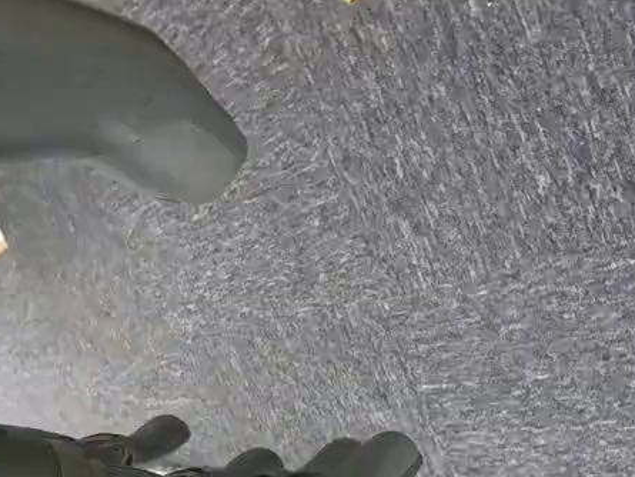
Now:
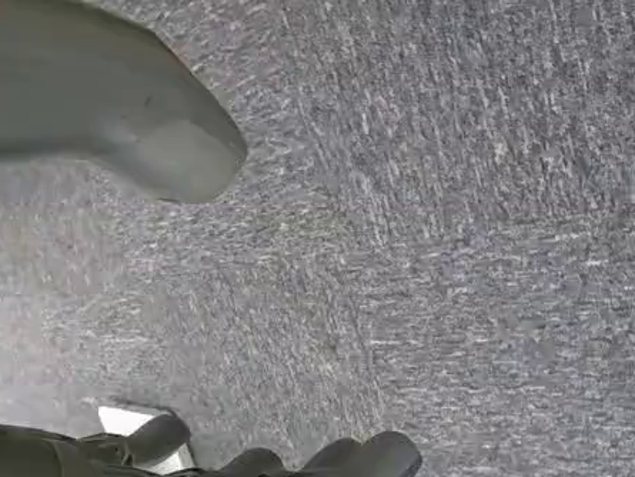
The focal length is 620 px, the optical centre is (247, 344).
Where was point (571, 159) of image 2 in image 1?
[620, 183]
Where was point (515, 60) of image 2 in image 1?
[550, 91]
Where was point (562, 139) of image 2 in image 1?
[609, 164]
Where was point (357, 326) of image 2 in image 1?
[407, 371]
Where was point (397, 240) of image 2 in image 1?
[442, 281]
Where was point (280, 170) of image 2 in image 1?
[315, 221]
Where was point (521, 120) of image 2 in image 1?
[562, 150]
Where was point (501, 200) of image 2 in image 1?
[549, 232]
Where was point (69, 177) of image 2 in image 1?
[103, 246]
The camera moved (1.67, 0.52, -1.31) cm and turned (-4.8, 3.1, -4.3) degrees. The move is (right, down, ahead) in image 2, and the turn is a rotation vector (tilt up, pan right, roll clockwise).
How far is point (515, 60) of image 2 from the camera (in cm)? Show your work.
In image 1: (550, 91)
Lens distortion: small
Corrected for the turn = (550, 91) rotated by (4.8, -3.1, 4.3) degrees = (540, 59)
Shift in x = 540 − 515 = 25 px
Pixels from centre = 540 − 247 = 293 px
Depth = (focal length × move right − pixels from centre × move ahead) / shift = (620 × 1.67 − 293 × (-1.31)) / 25 = (1035.4 − (-383.83)) / 25 = 1419.23 / 25 = 56.8 cm
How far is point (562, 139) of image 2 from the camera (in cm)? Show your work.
In image 1: (609, 164)
Lens distortion: small
Corrected for the turn = (609, 164) rotated by (4.8, -3.1, 4.3) degrees = (588, 139)
Shift in x = 588 − 562 = 26 px
Pixels from centre = 588 − 247 = 341 px
Depth = (focal length × move right − pixels from centre × move ahead) / shift = (620 × 1.67 − 341 × (-1.31)) / 26 = (1035.4 − (-446.71)) / 26 = 1482.11 / 26 = 57.0 cm
